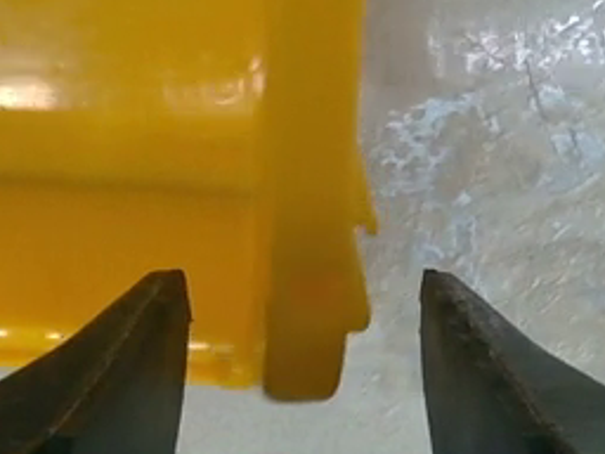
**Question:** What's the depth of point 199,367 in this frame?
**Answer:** 6.3 inches.

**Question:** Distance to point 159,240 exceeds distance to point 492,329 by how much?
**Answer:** 2.5 inches.

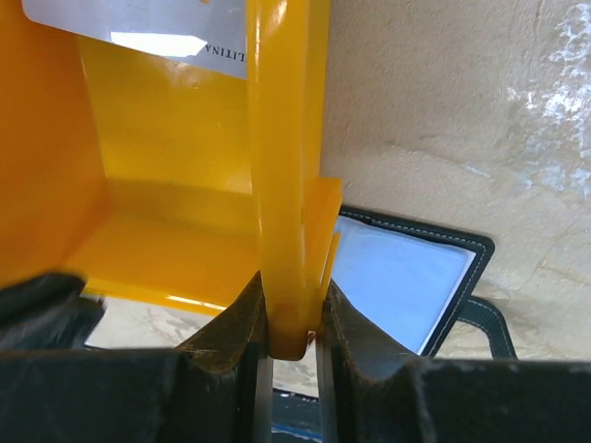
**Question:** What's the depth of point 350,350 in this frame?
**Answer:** 3.0 inches.

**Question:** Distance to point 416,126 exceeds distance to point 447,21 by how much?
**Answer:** 1.0 inches.

